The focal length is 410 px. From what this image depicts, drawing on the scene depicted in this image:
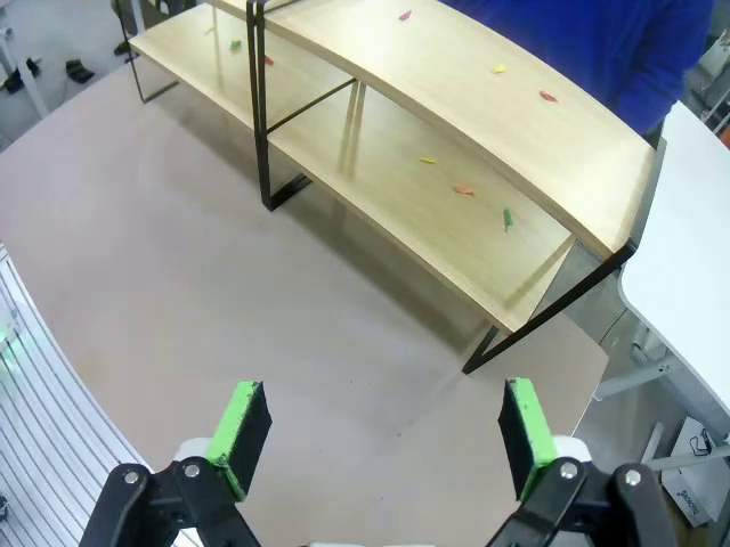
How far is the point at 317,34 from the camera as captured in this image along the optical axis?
33.6cm

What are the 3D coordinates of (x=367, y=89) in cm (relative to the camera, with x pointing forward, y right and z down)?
(57.5, 0.4, -28.8)

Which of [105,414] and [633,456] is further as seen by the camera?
[633,456]

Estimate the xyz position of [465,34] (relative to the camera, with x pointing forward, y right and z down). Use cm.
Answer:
(37.5, 10.7, -26.1)

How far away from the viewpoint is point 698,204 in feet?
2.85

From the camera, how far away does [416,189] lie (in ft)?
1.64

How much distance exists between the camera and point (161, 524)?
82 mm

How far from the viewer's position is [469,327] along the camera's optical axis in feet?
1.99

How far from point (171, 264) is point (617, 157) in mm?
597

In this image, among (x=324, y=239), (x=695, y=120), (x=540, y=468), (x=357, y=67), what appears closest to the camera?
(x=540, y=468)

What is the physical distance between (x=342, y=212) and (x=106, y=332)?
16.35 inches

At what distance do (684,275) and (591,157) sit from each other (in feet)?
2.24

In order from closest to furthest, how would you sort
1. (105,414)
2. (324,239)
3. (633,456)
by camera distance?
(105,414), (324,239), (633,456)

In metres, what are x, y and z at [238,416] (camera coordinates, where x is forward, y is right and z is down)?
(0.114, -0.037, 0.040)

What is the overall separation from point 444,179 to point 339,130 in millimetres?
154

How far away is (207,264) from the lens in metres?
0.59

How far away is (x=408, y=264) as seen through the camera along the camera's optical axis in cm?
63.7

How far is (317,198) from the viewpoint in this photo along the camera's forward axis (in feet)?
2.19

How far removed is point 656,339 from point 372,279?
61.45 inches

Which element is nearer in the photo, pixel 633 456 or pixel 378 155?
pixel 378 155

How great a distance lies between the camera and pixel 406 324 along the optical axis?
23.41 inches

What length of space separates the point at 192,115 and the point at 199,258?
1.071ft

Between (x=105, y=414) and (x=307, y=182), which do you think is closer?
(x=105, y=414)
